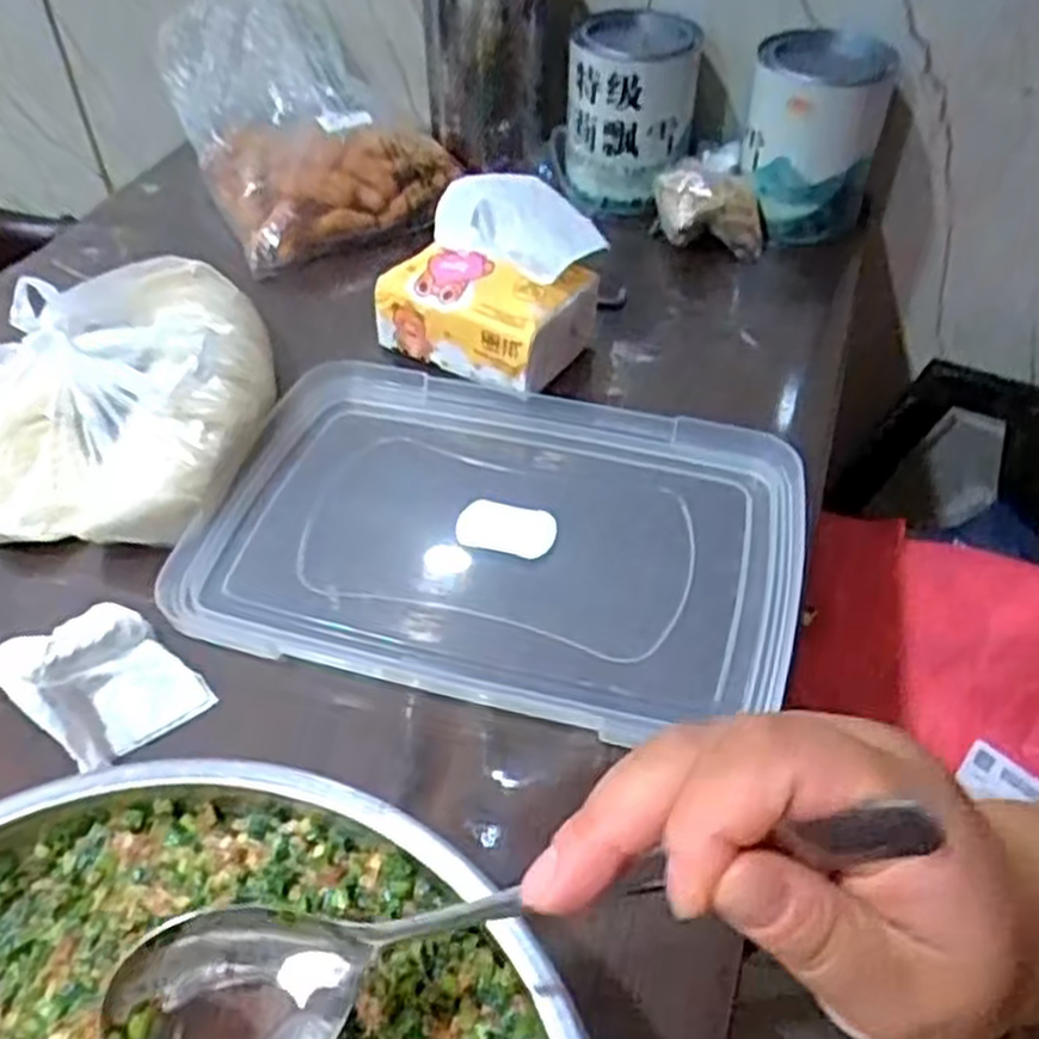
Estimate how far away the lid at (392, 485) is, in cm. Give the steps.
Edges: (176, 545), (794, 651)
True size ≈ 33.7 cm
Size in the image = √((794 − 176)² + (651 − 545)²) = 627 px
Focal length ≈ 940 px
Distance from the camera = focal length × true size ÷ size in the image = 940 × 33.7 ÷ 627 = 50.5 cm
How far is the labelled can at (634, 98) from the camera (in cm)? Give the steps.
Edges: (640, 8), (615, 212)
True size ≈ 16.2 cm
Size in the image = √((640 − 615)² + (212 − 8)²) = 206 px
Distance from the camera = focal length × true size ÷ size in the image = 940 × 16.2 ÷ 206 = 73.9 cm
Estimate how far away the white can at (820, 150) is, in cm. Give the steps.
Edges: (830, 28), (797, 246)
True size ≈ 16.6 cm
Size in the image = √((830 − 797)² + (246 − 28)²) = 220 px
Distance from the camera = focal length × true size ÷ size in the image = 940 × 16.6 ÷ 220 = 70.9 cm
